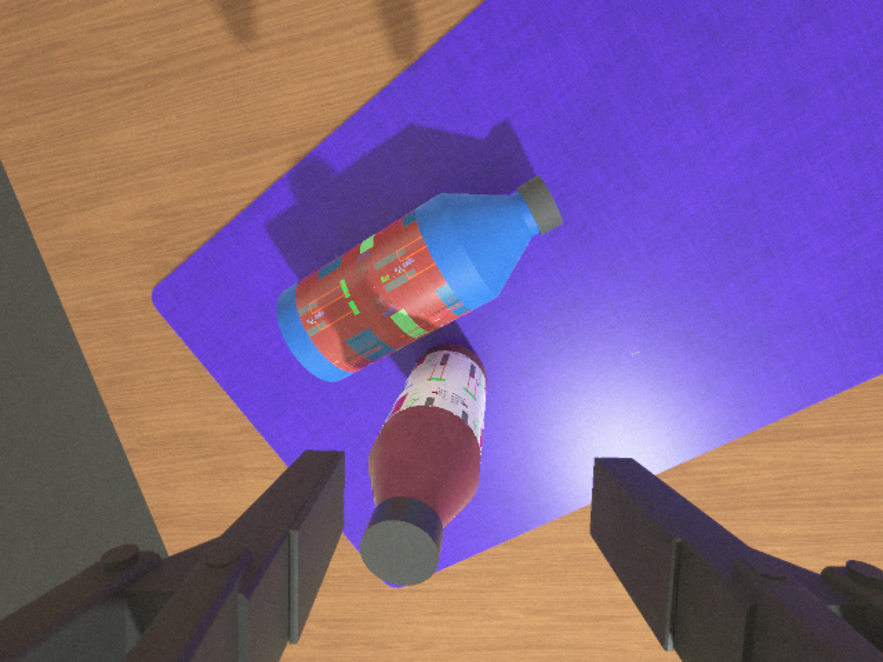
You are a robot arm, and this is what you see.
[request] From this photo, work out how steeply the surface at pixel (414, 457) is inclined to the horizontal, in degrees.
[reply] Roughly 66°
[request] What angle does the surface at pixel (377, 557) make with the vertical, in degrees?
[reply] Roughly 90°
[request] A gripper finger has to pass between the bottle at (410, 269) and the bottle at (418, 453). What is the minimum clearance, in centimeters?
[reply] Roughly 1.7 cm
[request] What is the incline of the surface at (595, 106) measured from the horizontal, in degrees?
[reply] Roughly 0°
